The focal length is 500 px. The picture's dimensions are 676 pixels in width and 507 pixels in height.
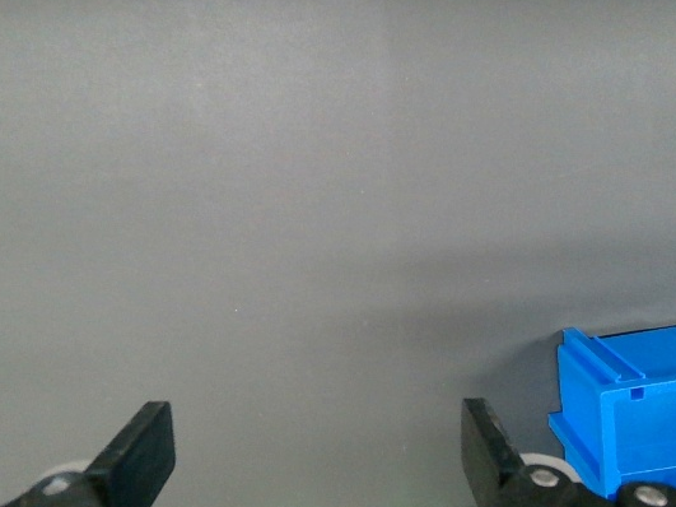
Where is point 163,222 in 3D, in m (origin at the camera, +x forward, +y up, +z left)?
(0.585, 0.037, 0.205)

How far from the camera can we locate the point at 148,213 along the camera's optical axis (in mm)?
583

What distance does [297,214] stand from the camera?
0.58 metres

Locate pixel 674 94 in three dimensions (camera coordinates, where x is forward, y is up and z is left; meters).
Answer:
(0.543, 0.180, -0.382)

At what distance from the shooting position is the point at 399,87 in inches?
21.51

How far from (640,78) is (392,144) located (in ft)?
0.95

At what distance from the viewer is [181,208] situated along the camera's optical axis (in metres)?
0.58

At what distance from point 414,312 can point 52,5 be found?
1.744 feet

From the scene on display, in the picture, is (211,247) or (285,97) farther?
(211,247)

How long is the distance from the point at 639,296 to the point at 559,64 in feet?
0.98

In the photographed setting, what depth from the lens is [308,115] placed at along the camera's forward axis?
0.56m

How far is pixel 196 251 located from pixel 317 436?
0.28m

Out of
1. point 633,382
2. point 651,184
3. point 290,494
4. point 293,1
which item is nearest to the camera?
point 633,382

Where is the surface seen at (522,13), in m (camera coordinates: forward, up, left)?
(0.526, 0.262, -0.202)

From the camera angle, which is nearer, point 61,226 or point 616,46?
point 616,46

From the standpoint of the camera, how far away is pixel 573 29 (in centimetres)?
52.9

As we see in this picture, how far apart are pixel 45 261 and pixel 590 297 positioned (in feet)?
2.18

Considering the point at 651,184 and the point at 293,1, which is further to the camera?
the point at 651,184

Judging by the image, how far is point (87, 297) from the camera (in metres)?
0.61

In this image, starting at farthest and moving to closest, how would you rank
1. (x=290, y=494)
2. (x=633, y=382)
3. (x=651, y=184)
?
1. (x=290, y=494)
2. (x=651, y=184)
3. (x=633, y=382)

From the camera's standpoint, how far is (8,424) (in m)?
0.65

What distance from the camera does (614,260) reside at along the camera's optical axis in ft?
1.93

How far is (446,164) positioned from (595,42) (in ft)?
0.69
